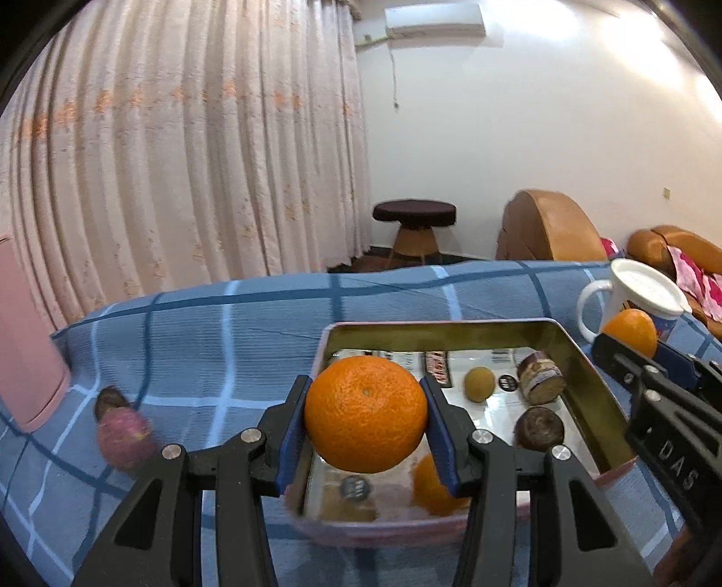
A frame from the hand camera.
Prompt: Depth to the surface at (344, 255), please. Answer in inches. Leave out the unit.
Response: 87.5

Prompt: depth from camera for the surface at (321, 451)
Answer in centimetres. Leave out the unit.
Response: 8.9

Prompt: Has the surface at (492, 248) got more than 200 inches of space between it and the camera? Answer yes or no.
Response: no

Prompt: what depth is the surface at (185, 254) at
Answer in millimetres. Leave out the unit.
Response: 965

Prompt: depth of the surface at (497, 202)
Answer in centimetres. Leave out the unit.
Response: 202.3

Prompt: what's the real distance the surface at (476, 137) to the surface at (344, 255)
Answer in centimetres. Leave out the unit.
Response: 149.9

